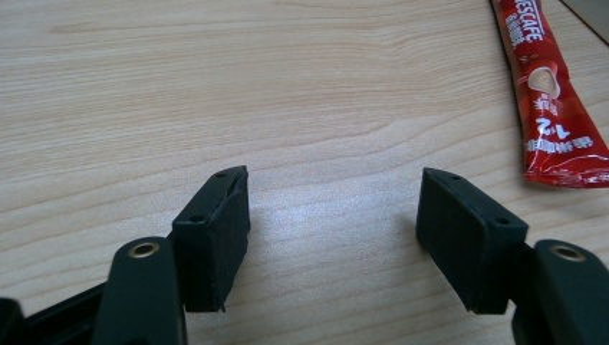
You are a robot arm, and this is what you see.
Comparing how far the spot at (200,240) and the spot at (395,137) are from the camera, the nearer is the spot at (200,240).
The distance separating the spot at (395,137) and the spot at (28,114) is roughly 15.7 centimeters.
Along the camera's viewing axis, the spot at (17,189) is 11.6 centimeters out.
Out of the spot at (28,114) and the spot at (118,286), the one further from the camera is the spot at (28,114).
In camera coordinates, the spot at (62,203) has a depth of 11.3 centimeters.
